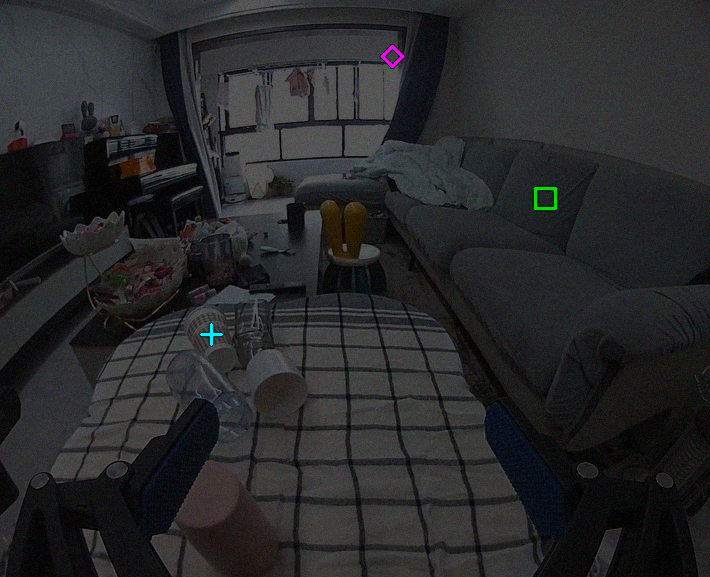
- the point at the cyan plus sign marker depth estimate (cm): 42.4
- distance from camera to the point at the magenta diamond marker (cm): 351.5
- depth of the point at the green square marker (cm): 141.7
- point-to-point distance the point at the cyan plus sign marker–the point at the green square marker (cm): 163.6
